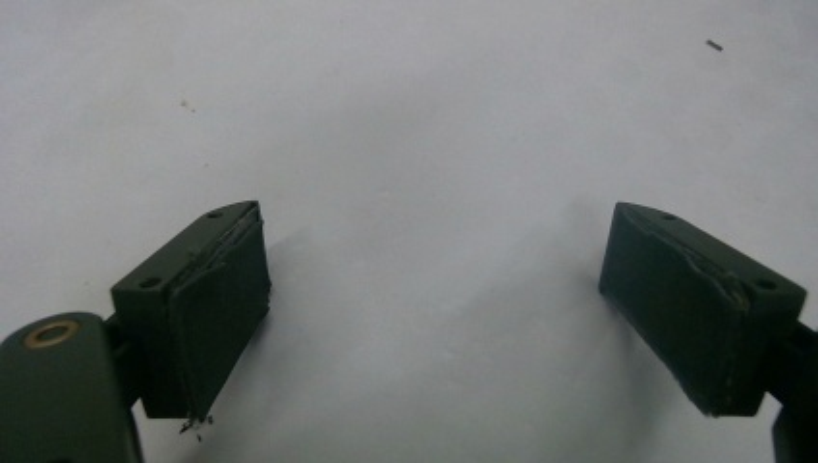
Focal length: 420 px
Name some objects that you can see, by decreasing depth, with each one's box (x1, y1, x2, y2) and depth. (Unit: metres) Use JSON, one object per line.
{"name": "small dark plastic piece", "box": [112, 203, 270, 419], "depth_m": 0.070}
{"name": "small dark plastic piece", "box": [600, 203, 818, 463], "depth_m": 0.069}
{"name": "small dark plastic piece", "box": [0, 313, 141, 463], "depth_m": 0.054}

